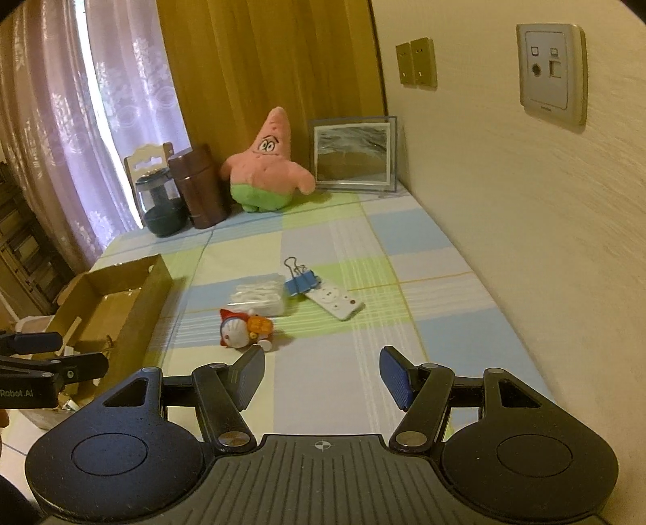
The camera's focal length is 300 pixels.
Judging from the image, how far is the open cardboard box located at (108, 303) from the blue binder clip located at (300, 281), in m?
0.422
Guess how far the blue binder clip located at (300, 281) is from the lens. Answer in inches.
16.4
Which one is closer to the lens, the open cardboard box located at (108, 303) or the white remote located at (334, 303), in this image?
white remote
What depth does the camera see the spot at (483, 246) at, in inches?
14.7
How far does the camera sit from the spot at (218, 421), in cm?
6.3
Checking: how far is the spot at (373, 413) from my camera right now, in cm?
27.3
